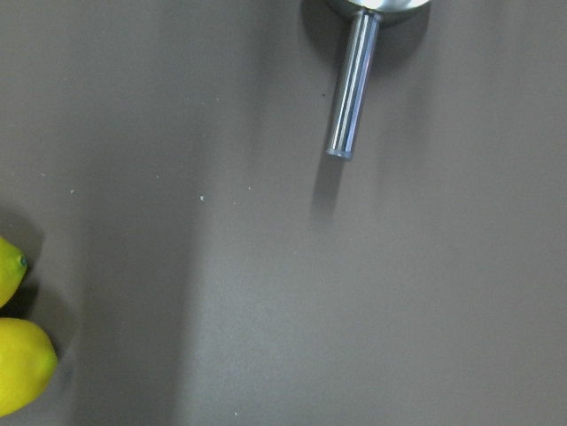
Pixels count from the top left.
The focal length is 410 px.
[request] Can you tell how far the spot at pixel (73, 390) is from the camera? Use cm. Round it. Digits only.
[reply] 33
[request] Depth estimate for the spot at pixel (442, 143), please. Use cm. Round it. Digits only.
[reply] 32
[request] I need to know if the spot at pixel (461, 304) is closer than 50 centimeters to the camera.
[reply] Yes
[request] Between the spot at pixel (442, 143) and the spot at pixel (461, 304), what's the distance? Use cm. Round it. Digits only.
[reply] 13
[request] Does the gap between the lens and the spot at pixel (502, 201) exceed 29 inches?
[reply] No
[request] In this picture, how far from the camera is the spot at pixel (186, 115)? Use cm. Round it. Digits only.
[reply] 31
